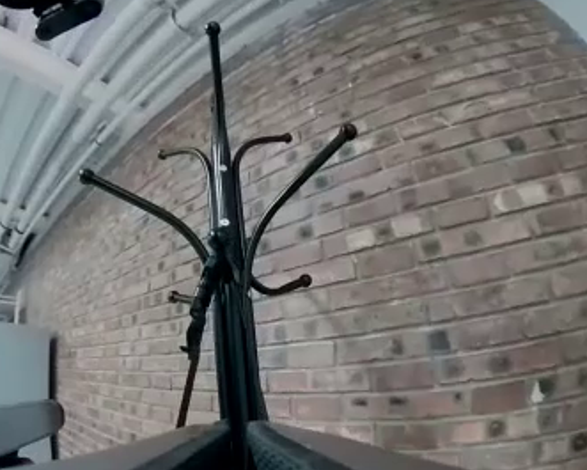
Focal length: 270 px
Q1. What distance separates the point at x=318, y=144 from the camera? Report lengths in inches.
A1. 29.6 in

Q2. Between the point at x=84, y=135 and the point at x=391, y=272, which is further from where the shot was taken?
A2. the point at x=84, y=135

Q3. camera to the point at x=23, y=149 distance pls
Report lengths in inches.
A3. 59.0 in

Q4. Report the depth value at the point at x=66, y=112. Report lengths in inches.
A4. 42.5 in

